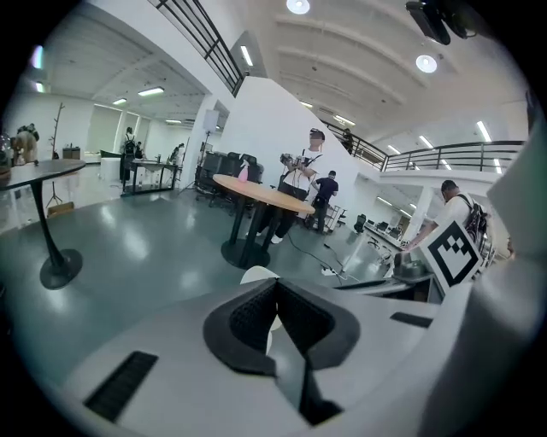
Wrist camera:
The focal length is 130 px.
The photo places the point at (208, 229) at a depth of 1.57m.
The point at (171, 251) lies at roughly 1.00m from the camera.
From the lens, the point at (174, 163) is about 2.24m away.
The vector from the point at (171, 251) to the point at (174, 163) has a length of 2.27m.
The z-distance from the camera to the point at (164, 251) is 0.95m.
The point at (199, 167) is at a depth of 2.75m.
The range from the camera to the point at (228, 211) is 2.37m.
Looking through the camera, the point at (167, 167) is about 2.07m away.
